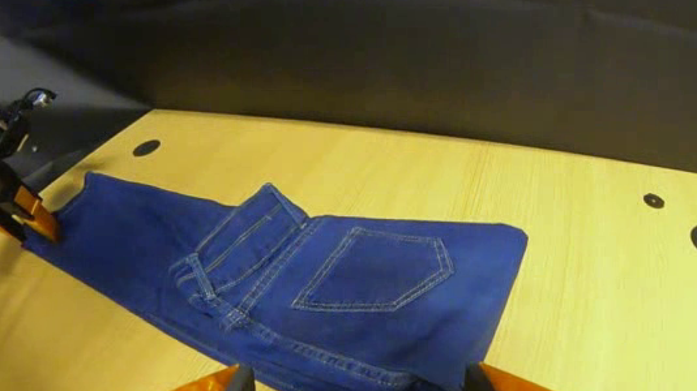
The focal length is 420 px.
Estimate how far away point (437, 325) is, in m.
0.309
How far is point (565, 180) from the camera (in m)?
0.449
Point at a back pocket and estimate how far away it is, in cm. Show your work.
Location: (381, 270)
Opposite edges: (319, 269), (453, 269)
Size in the image = 453 − 319 = 134 px
Real size ≈ 12.4 cm
Depth = focal length × real size ÷ size in the image = 420 × 12.4 ÷ 134 = 38.9 cm
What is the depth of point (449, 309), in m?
0.320
